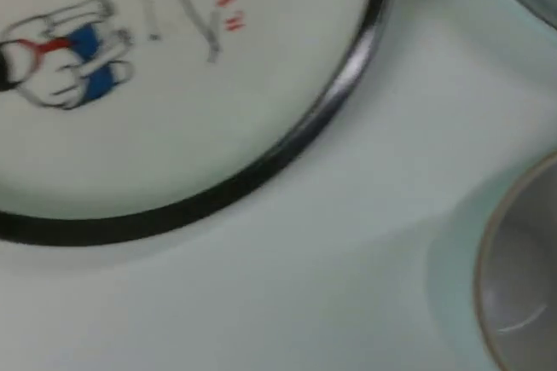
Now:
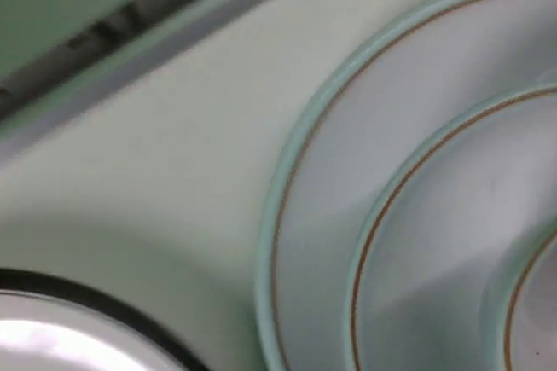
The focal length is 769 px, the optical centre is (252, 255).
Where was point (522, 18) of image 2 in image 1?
out of view
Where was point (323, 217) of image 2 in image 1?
out of view
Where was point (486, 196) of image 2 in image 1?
out of view
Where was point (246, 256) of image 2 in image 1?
out of view
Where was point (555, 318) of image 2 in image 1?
out of view
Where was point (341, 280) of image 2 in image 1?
out of view
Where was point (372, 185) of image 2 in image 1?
out of view
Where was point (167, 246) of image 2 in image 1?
out of view
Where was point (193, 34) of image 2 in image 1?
out of view
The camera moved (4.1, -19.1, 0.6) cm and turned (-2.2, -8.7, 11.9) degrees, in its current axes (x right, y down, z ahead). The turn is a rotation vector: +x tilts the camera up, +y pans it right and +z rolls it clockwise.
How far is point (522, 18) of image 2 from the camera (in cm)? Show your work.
Match in image 1: out of view, so can't triangulate
Depth by eye ≈ 22.3 cm
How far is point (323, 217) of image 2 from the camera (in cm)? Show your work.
Match in image 1: out of view, so can't triangulate
Depth by eye ≈ 23.5 cm
